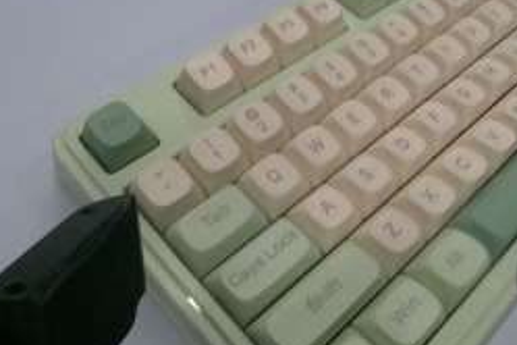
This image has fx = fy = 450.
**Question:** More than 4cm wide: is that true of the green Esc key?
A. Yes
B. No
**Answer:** B

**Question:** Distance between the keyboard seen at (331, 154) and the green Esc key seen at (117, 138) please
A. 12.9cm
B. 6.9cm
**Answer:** B

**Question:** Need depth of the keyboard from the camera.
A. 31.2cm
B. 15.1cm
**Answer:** B

